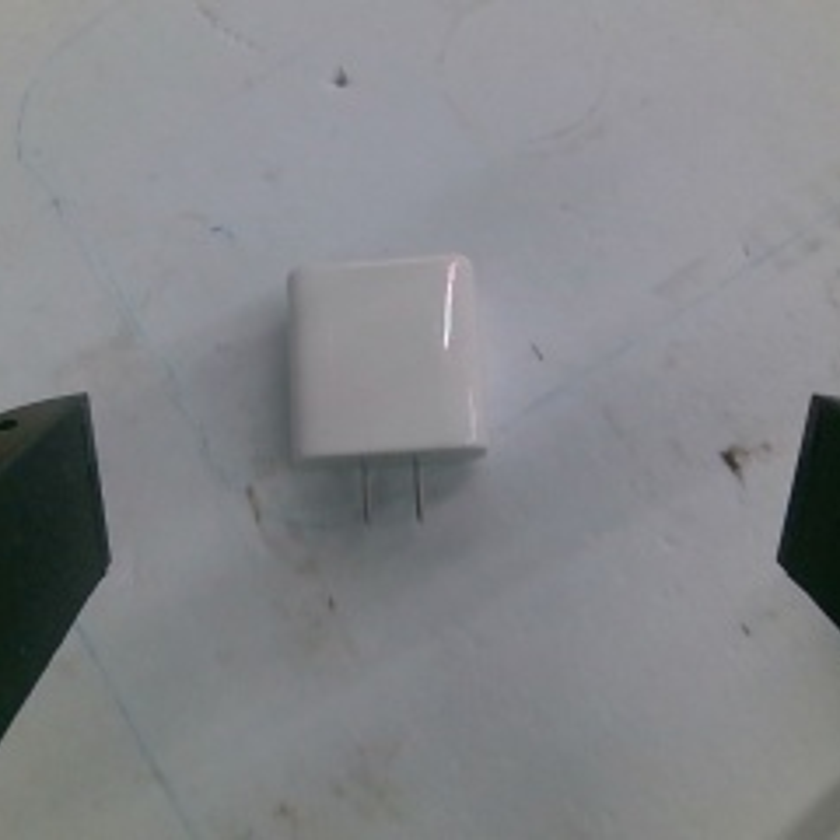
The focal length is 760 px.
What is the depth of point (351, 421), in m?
0.179
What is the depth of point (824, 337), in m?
0.205
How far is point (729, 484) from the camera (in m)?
0.198
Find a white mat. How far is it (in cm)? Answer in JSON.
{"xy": [684, 194], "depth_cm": 21.6}
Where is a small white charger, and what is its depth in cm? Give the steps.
Location: (390, 358)
Edges: (290, 395), (479, 382)
Size in the image = sqrt((479 - 290)**2 + (395 - 382)**2) = 189 px
True size ~ 4.5 cm
Distance = focal length * true size / size in the image = 760 * 4.5 / 189 = 18.1 cm
